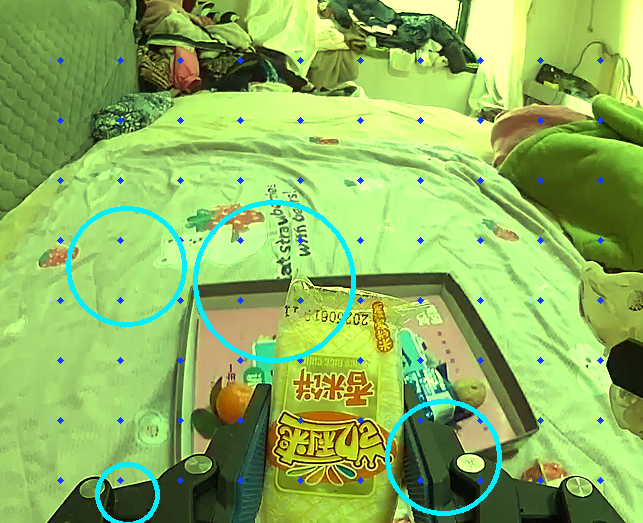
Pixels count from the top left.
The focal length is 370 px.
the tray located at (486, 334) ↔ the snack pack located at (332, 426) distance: 0.310 m
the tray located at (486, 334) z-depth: 0.352 m
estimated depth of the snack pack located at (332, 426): 0.094 m
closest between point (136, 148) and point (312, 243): point (312, 243)
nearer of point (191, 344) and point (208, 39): point (191, 344)
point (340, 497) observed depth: 0.082 m
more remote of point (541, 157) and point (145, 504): point (541, 157)
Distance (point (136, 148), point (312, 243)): 0.593 m
